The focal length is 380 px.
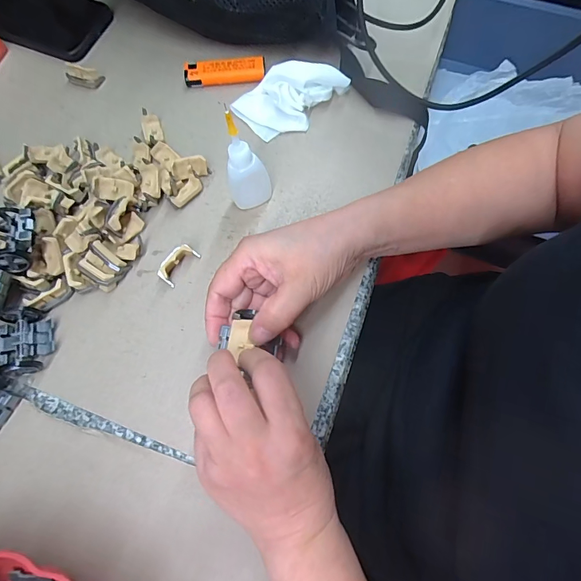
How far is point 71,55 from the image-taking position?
40.0 cm

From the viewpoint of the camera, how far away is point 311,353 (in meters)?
0.292

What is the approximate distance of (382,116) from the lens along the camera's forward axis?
36.0cm

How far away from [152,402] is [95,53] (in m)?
0.372

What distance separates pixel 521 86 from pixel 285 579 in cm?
80.3

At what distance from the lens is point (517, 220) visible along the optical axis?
0.982 feet

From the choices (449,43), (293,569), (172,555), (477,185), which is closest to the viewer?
(293,569)

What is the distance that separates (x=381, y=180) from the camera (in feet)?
1.123

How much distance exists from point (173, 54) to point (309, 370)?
14.12 inches

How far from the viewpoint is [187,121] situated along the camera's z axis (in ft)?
1.234

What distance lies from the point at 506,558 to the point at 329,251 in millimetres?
182

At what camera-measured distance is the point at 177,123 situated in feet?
1.233

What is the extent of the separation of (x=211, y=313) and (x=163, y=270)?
0.227 feet

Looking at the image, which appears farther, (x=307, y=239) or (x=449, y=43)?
(x=449, y=43)

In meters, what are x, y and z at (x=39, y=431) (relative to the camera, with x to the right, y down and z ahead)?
(-0.185, 0.104, 0.278)

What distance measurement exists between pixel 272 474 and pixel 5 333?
24.7 cm

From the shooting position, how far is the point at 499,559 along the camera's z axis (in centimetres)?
17.5

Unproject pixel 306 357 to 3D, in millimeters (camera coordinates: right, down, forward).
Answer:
(13, 52, 290)

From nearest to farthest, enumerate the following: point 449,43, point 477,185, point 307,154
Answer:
point 477,185, point 307,154, point 449,43

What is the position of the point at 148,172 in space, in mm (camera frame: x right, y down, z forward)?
(-125, -104, 332)

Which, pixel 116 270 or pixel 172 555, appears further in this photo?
pixel 116 270

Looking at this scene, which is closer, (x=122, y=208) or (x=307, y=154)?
(x=122, y=208)

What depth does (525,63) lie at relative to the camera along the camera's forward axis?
0.673 meters
